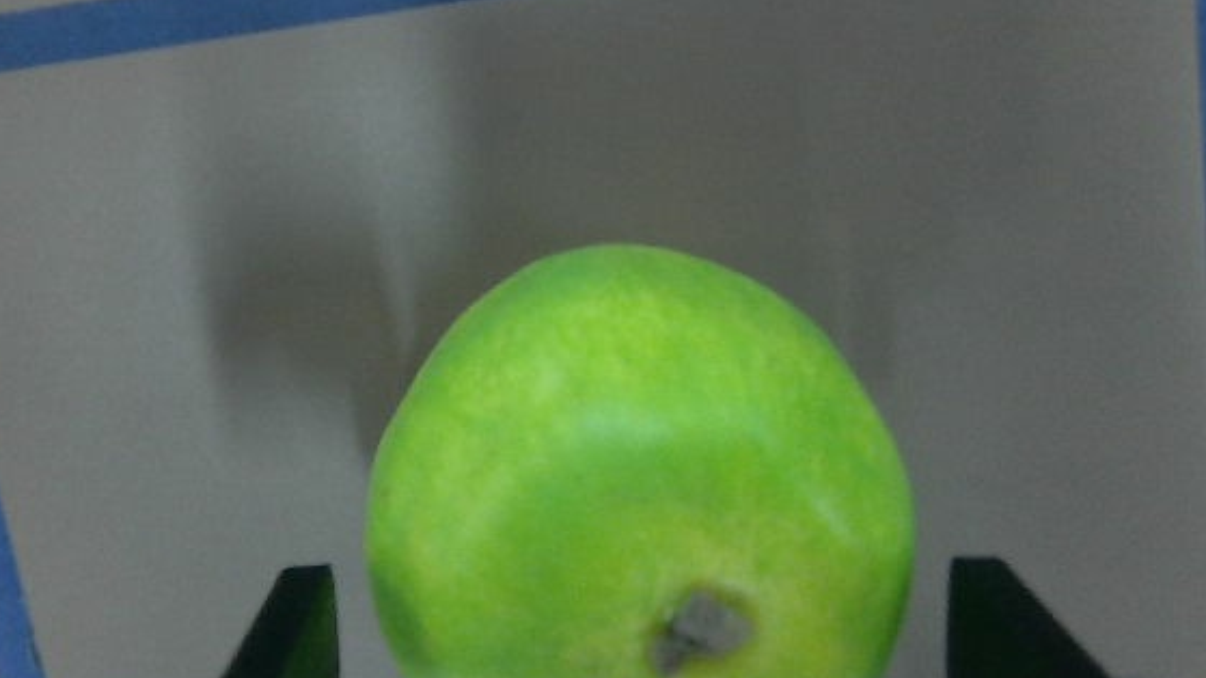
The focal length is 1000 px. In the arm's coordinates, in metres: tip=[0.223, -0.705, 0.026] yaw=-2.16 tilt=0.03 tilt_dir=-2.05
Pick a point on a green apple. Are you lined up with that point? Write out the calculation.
Green apple: at (641, 521)
Going straight down, the gripper lands at: (635, 583)
Gap right in the image ≈ -0.003 m
Gap up in the image ≈ 0.027 m
Image right, in the arm's axes = (cos(yaw), sin(yaw)) = (cos(-2.16), sin(-2.16)) = (-0.556, -0.831)
Image up, in the arm's axes = (-sin(yaw), cos(yaw)) = (0.831, -0.556)
Move = gap right × image right + gap up × image up = -0.003 × (-0.556, -0.831) + 0.027 × (0.831, -0.556) = (0.024, -0.013) m
Target = tip + move = (0.223, -0.705) + (0.024, -0.013) = (0.247, -0.718) m
Length of the move = √(0.024² + (-0.013)²) = 0.027 m
Lined up (within 0.02 m)? 0.027 ≥ 0.02, so no
